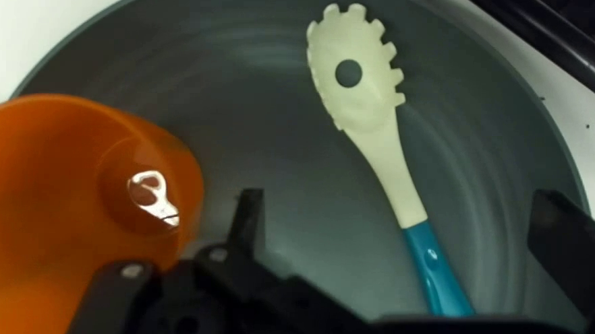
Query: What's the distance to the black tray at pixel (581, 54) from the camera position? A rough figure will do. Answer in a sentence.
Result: The estimated depth of the black tray at pixel (581, 54) from the camera is 187 mm.
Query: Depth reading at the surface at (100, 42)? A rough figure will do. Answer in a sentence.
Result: The surface at (100, 42) has a depth from the camera of 193 mm.
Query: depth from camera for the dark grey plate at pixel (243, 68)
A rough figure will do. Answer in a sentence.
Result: The distance from the camera to the dark grey plate at pixel (243, 68) is 213 mm.
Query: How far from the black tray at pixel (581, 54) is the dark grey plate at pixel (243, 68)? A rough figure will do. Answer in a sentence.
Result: The direct distance between the dark grey plate at pixel (243, 68) and the black tray at pixel (581, 54) works out to 134 mm.
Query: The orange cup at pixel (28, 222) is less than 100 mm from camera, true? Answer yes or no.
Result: No.
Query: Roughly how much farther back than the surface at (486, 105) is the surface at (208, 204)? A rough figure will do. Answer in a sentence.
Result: The surface at (208, 204) is more remote from the camera than the surface at (486, 105) by 30 mm.
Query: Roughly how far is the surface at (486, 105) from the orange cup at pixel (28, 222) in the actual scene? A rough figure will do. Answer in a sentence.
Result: The direct distance between the surface at (486, 105) and the orange cup at pixel (28, 222) works out to 176 mm.
